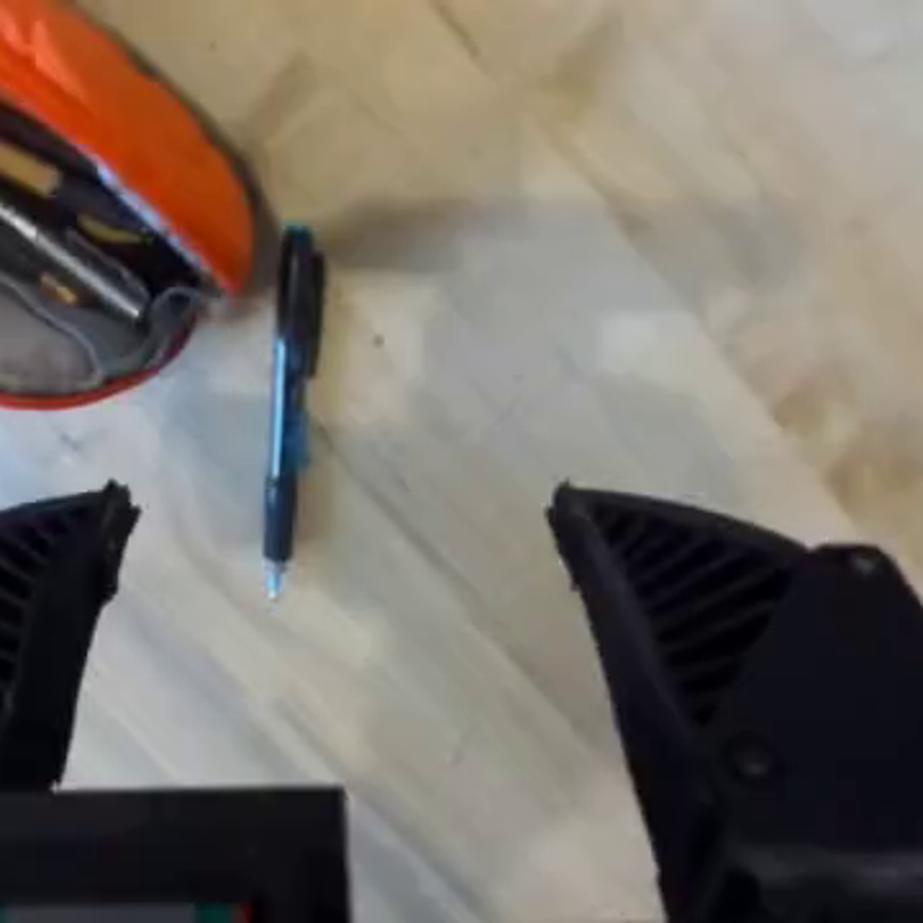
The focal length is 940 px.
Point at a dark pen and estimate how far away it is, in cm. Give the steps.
Location: (303, 273)
Endpoints: (276, 599), (306, 228)
Apparent size = sqrt((306 - 276)**2 + (599 - 228)**2) = 372 px
True size ~ 14.7 cm
Depth = focal length * true size / apparent size = 940 * 14.7 / 372 = 37.1 cm
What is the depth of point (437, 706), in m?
0.389
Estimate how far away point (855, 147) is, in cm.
33.6
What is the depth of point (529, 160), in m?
0.341
